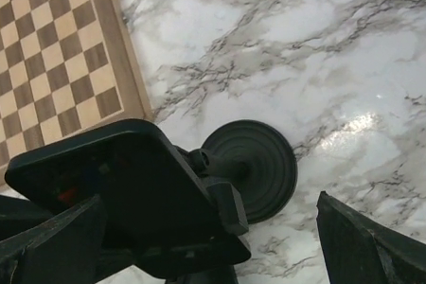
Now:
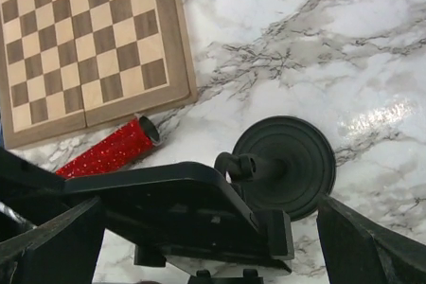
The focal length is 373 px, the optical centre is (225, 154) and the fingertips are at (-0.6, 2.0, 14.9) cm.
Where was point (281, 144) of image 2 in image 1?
[240, 146]
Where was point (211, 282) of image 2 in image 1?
out of view
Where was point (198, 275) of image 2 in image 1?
out of view
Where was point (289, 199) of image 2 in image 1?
[254, 199]
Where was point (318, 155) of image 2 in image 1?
[277, 152]
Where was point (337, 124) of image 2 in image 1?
[287, 124]
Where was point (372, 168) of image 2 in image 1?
[326, 160]
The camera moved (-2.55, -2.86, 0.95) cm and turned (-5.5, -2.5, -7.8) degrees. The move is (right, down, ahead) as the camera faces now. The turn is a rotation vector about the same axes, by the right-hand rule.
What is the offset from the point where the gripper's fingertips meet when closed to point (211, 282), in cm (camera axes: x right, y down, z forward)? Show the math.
Same point in image 1: out of view, so can't triangulate
Depth ~ 34.1 cm
Right of the camera = (x - centre x) * depth / focal length = (211 - 225) * 34.1 / 373 = -1.3 cm
Down from the camera = (y - centre y) * depth / focal length = (282 - 154) * 34.1 / 373 = 11.7 cm
From the fingertips = (right, down, depth) - fingertips = (-1.3, 11.7, 34.1) - (-0.6, 2.0, 14.9) = (-0.7, 9.7, 19.2) cm
Would closing now pinch that exact spot? no
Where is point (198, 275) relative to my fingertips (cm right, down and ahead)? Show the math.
Same point in image 1: out of view, so can't triangulate
Depth ~ 33.5 cm
Right of the camera = (x - centre x) * depth / focal length = (198 - 225) * 33.5 / 373 = -2.4 cm
Down from the camera = (y - centre y) * depth / focal length = (275 - 154) * 33.5 / 373 = 10.9 cm
From the fingertips = (right, down, depth) - fingertips = (-2.4, 10.9, 33.5) - (-0.6, 2.0, 14.9) = (-1.8, 8.9, 18.6) cm
Would closing now pinch that exact spot? no
